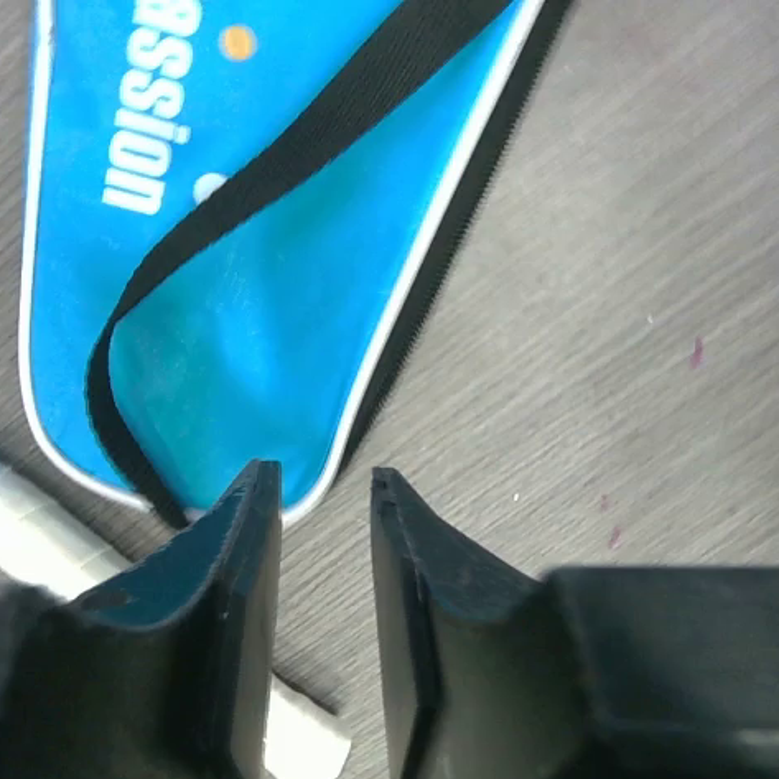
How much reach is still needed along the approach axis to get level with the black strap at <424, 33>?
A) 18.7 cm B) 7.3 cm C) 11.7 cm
C) 11.7 cm
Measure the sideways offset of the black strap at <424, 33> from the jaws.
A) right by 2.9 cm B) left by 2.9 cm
A) right by 2.9 cm
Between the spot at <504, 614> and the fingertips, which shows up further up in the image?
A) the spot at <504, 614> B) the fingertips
B) the fingertips
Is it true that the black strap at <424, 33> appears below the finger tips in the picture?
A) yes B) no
B) no
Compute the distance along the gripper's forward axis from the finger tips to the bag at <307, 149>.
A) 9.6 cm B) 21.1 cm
A) 9.6 cm
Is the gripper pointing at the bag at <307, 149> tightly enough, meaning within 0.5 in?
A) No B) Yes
A) No
